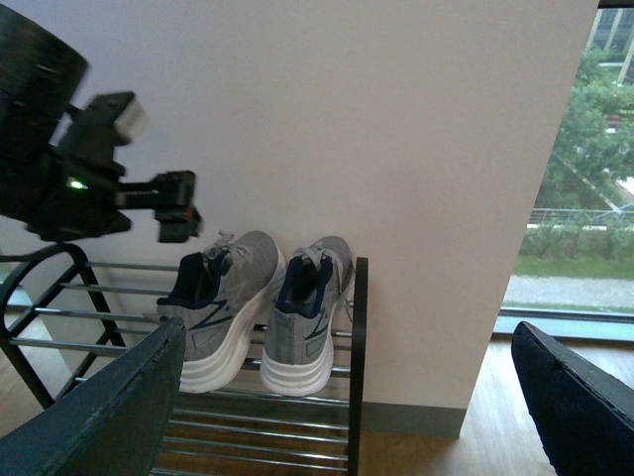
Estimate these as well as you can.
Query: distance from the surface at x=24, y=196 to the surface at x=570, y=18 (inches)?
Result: 22.0 inches
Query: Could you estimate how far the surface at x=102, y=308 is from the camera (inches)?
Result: 28.1 inches
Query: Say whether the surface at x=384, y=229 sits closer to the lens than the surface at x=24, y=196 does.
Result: No
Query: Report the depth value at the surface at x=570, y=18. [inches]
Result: 17.3 inches
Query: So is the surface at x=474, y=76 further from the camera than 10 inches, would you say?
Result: Yes
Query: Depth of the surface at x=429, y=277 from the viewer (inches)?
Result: 25.5 inches
